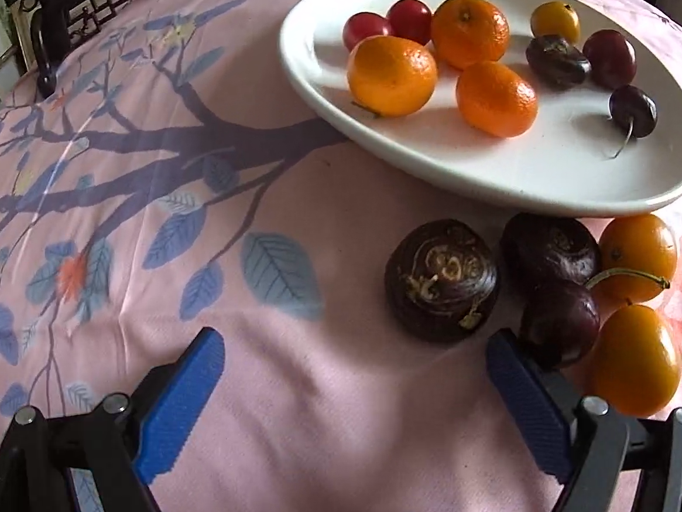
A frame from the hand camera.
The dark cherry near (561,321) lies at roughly 9 cm from the camera.
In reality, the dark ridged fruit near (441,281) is 4 cm wide.
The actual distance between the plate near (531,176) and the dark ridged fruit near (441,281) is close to 7 cm.
